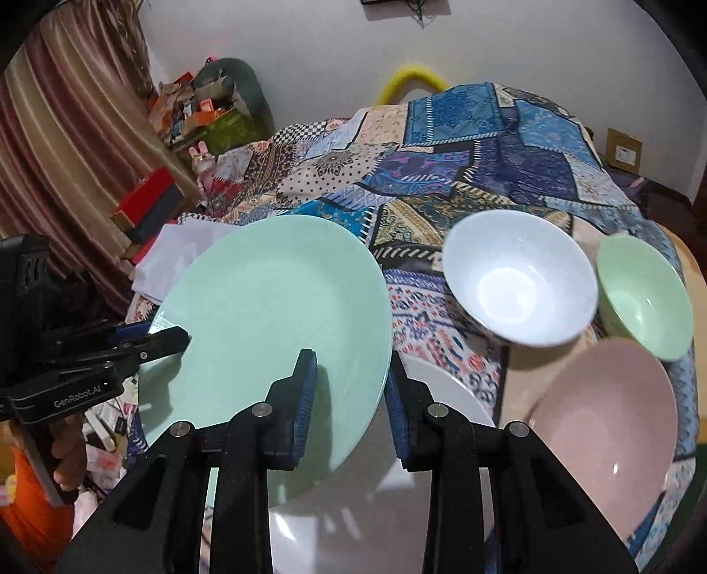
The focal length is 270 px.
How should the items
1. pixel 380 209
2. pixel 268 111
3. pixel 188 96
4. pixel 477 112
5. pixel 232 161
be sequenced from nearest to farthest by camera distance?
1. pixel 380 209
2. pixel 477 112
3. pixel 232 161
4. pixel 188 96
5. pixel 268 111

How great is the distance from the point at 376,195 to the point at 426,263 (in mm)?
174

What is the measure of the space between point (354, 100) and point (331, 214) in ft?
4.33

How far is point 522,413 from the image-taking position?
0.518ft

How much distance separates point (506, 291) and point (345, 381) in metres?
0.19

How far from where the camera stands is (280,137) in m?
0.90

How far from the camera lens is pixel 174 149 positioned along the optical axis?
49.82 inches

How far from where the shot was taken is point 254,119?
4.480 feet

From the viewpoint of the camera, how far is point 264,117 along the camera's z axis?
142.5 centimetres

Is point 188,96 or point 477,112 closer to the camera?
point 477,112

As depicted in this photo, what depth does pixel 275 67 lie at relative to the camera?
1158 mm

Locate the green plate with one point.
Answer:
[265,318]

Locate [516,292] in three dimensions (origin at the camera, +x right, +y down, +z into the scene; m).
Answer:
(0.163, -0.001, 0.225)

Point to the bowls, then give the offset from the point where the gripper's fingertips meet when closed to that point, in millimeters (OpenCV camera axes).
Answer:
(517, 274), offset (170, -56, 105)

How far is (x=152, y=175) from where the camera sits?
0.81m

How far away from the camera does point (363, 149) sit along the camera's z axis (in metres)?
0.58

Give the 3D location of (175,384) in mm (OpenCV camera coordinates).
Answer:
(-111, 59, 146)

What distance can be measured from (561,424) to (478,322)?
11.1cm

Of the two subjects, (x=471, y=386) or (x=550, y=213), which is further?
(x=550, y=213)

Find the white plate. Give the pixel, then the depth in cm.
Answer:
(398, 508), 14.3 cm
